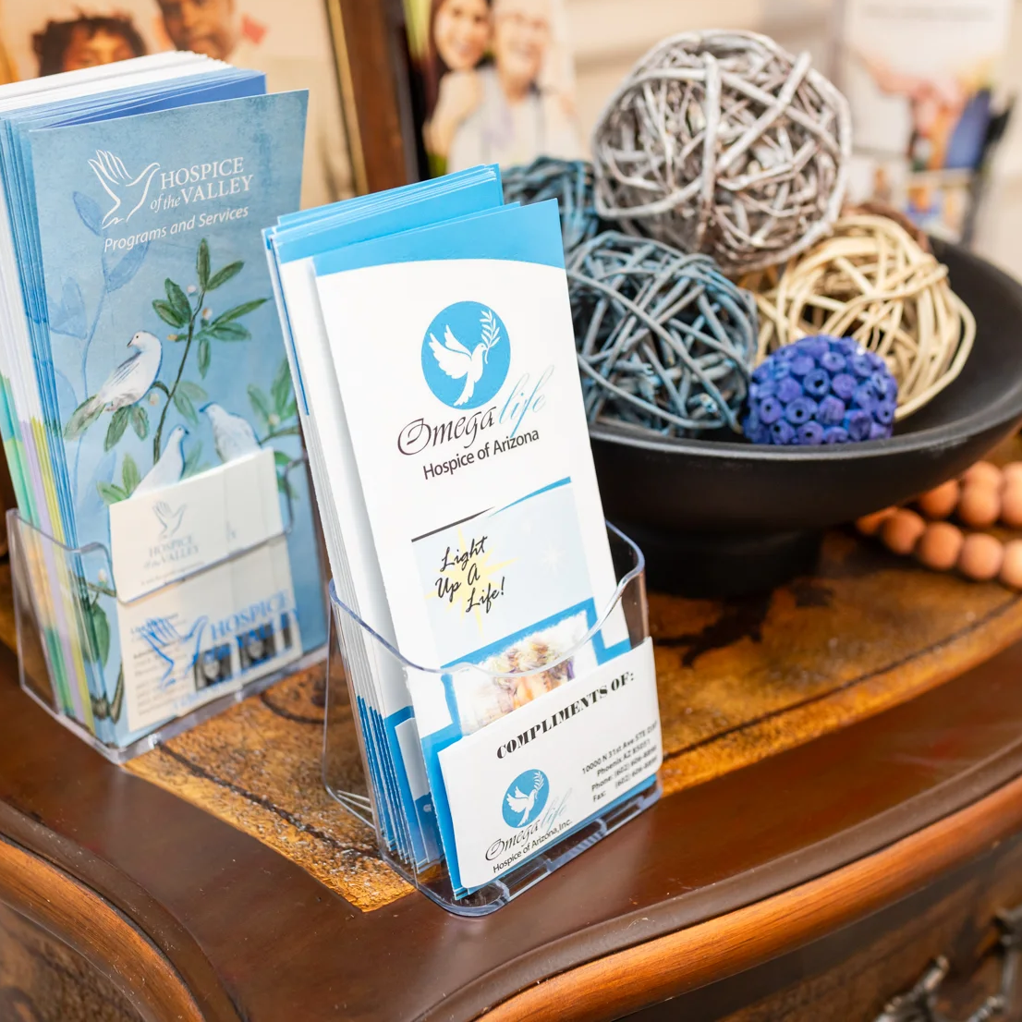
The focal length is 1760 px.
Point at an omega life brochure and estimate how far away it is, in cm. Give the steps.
Pixel: (461, 522)
Edges: (401, 188), (526, 861)
Size in the image = sqrt((526 - 401)^2 + (861 - 188)^2) = 685 px
Physical size ≈ 21.2 cm
Distance from the camera = focal length * physical size / size in the image = 1760 * 21.2 / 685 = 54.5 cm
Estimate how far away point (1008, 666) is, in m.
0.674
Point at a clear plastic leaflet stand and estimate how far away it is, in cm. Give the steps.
Pixel: (553, 668)
Edges: (353, 811), (650, 638)
Size in the image = sqrt((650 - 353)^2 + (811 - 638)^2) = 344 px
Physical size ≈ 11.5 cm
Distance from the camera = focal length * physical size / size in the image = 1760 * 11.5 / 344 = 58.8 cm
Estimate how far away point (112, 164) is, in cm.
55.0
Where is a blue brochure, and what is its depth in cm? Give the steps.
Pixel: (143, 369)
Edges: (99, 70), (188, 708)
Size in the image = sqrt((188 - 99)^2 + (708 - 70)^2) = 644 px
Physical size ≈ 21.5 cm
Distance from the camera = focal length * physical size / size in the image = 1760 * 21.5 / 644 = 58.8 cm
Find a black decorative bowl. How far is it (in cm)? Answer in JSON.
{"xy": [822, 485], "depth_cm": 61.9}
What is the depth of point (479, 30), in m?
0.812
